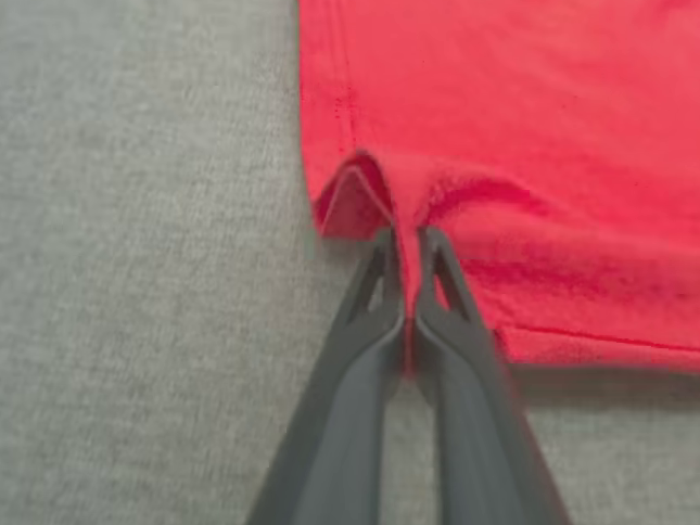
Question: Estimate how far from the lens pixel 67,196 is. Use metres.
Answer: Roughly 0.150 metres from the viewpoint.

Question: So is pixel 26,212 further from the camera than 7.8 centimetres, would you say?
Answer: Yes

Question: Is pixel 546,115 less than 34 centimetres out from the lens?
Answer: Yes

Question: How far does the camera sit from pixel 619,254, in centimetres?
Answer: 15.4 centimetres from the camera.

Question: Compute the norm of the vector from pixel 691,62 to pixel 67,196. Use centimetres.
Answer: That's roughly 25.4 centimetres.

